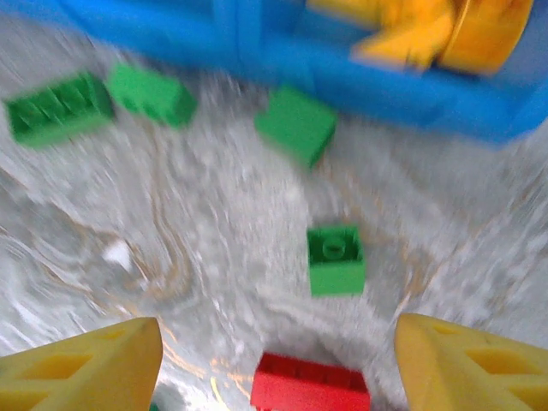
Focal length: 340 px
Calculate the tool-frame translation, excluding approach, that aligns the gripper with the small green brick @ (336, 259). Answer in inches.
right: 1.4 in, then down: 1.5 in

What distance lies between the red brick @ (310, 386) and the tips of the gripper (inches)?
approximately 4.2 in

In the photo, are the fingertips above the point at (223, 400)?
yes

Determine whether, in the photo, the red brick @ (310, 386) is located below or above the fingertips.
below

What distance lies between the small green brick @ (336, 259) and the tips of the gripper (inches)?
approximately 4.1 in

